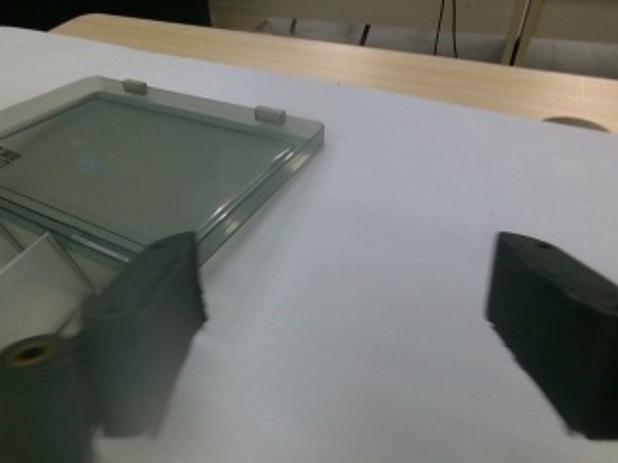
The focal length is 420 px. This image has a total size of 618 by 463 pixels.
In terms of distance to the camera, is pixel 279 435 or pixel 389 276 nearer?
pixel 279 435

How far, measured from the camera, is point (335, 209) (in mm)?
212

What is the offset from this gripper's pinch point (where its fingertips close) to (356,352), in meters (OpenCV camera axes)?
(0.010, 0.040, 0.048)

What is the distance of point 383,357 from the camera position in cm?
15.8

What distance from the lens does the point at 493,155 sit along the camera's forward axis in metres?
0.228

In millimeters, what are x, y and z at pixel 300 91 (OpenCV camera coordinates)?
(-6, -97, 290)

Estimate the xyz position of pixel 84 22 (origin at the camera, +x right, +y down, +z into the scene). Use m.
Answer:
(-0.266, -0.248, 0.490)

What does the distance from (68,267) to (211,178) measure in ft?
0.294

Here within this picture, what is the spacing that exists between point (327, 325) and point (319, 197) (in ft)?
0.244

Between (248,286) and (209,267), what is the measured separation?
23mm

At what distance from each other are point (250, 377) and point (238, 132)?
15.7 centimetres

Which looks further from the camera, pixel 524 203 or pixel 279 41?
pixel 279 41

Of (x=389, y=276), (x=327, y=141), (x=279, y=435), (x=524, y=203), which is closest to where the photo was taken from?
(x=279, y=435)

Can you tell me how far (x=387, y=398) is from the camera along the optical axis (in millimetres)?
148

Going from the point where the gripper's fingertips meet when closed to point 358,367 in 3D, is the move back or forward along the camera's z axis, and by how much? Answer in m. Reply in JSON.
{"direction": "forward", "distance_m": 0.044}

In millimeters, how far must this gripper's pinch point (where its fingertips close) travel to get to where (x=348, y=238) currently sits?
87

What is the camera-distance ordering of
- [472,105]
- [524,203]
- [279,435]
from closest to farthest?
1. [279,435]
2. [524,203]
3. [472,105]

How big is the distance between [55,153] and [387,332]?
238mm

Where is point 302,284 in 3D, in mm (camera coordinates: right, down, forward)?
(-3, 23, 184)

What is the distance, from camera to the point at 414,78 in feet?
1.088

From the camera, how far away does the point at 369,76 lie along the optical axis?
0.339m

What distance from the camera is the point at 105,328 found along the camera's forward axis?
0.217 ft

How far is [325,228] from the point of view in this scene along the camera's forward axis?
0.670 ft

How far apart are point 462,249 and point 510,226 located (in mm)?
27

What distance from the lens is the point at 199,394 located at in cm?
15.5

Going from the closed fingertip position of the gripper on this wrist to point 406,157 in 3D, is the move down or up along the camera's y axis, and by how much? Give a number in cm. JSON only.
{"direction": "up", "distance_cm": 4.8}

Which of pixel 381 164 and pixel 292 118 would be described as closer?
pixel 381 164
